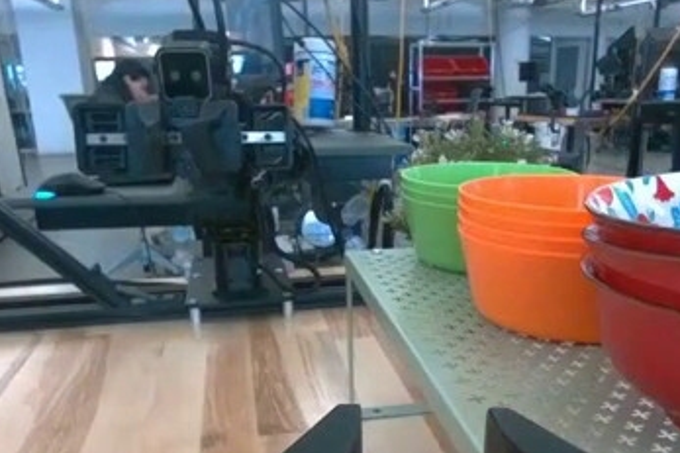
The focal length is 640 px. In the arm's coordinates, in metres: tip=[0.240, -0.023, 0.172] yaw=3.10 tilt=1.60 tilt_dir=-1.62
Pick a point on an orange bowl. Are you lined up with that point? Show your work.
Orange bowl: pixel (532, 291)
Spot straight below the gripper: below the image
Error right in the image: about 0.073 m
Error up in the image: about 0.198 m
Image right, in the arm's axes = (cos(yaw), sin(yaw)) = (cos(3.10), sin(3.10)) = (-0.999, 0.042)
Image up, in the arm's axes = (-sin(yaw), cos(yaw)) = (-0.042, -0.999)
Move = error right * image right + error up * image up = 0.073 * (-0.999, 0.042) + 0.198 * (-0.042, -0.999) = (-0.081, -0.195) m
Goal = tip + move = (0.240, -0.023) + (-0.081, -0.195) = (0.159, -0.218) m
Distance to move = sqrt((-0.081)^2 + (-0.195)^2) = 0.211 m
Lined up (within 0.02 m)? 0.211 >= 0.02, so no
